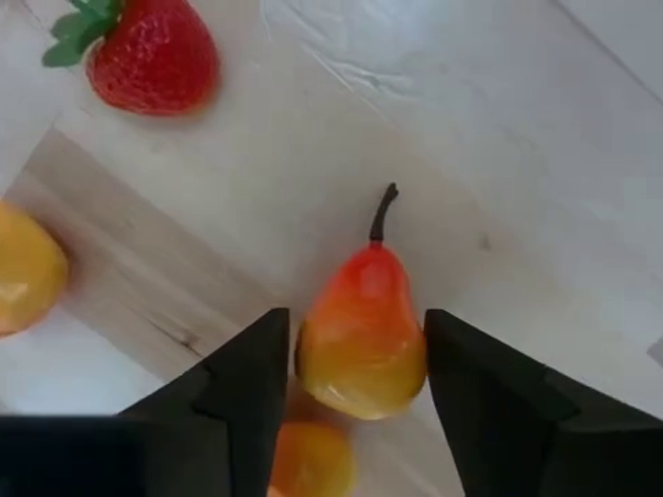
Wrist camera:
1. Is the camera more than 6 centimeters away from point [292, 170]? True or false?
true
2. Is the camera more than 5.8 centimeters away from point [90, 245]? True or false?
true
3. Is the camera more than 6 centimeters away from point [160, 39]? True or false?
true
4. Is the camera more than 20 centimeters away from point [618, 340]? True or false?
false
5. Is the camera more than 25 centimeters away from point [598, 338]? True or false?
false
6. Is the camera more than 4 centimeters away from point [347, 345]? True or false?
true
